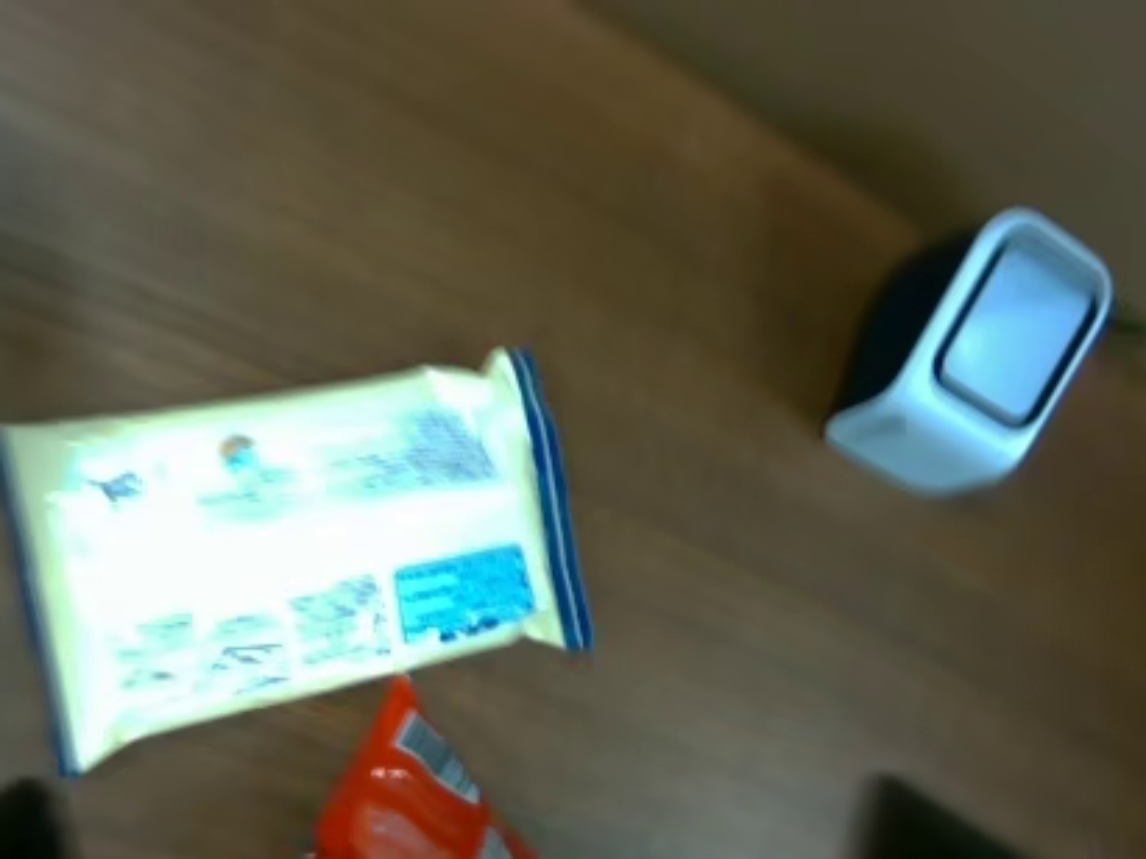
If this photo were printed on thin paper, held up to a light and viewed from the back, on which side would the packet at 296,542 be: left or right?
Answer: right
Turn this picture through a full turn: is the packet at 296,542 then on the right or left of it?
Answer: left
